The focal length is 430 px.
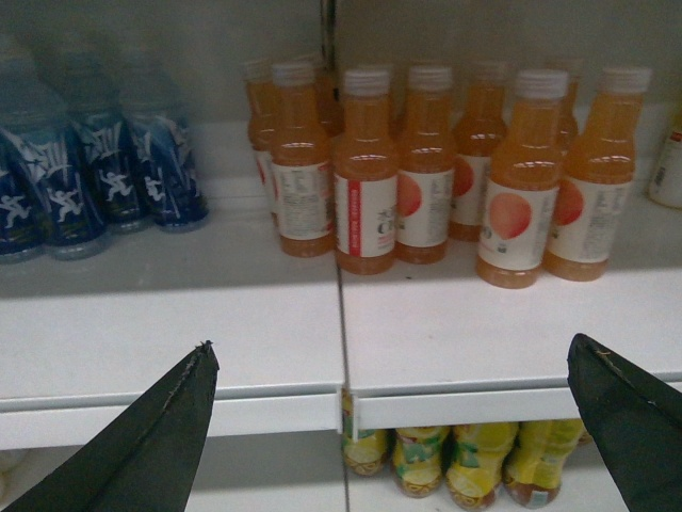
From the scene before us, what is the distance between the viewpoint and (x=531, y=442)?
0.467m

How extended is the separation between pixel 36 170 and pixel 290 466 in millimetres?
459

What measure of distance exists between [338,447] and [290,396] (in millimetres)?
321

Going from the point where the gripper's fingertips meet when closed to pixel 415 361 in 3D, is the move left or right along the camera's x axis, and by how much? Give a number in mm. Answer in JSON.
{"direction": "right", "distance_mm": 42}

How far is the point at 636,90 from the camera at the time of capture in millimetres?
354

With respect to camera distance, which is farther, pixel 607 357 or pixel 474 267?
pixel 474 267

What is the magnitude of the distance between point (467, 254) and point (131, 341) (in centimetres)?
34.2

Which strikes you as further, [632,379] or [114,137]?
[114,137]

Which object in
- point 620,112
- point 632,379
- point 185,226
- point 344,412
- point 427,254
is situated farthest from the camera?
point 185,226

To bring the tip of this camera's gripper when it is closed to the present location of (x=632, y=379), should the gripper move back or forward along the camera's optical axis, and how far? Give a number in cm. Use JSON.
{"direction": "back", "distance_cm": 1.9}

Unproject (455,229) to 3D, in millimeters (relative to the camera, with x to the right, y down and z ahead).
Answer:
(119, -42, 492)

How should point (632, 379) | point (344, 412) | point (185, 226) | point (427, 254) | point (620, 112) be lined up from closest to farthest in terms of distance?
point (632, 379) < point (344, 412) < point (620, 112) < point (427, 254) < point (185, 226)

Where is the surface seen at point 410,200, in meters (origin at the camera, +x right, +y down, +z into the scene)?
(0.058, -0.066, 0.421)

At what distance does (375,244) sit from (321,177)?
0.086 metres

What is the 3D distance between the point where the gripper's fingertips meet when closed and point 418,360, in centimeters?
25.0

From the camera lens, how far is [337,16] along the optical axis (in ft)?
1.558

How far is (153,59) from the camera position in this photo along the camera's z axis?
1.463 ft

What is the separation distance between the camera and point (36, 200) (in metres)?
0.447

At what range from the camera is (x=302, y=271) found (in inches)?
17.73

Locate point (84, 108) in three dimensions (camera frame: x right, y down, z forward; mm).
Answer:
(-286, -170, 455)

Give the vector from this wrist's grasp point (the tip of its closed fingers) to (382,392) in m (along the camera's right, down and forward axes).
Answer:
(0.014, 0.070, 0.217)

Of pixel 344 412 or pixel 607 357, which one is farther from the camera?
pixel 344 412

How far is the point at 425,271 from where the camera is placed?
0.449 metres

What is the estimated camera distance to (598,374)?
88 mm

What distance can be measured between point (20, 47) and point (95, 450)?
0.487 m

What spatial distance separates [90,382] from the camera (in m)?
0.318

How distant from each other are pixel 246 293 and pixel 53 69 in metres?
0.318
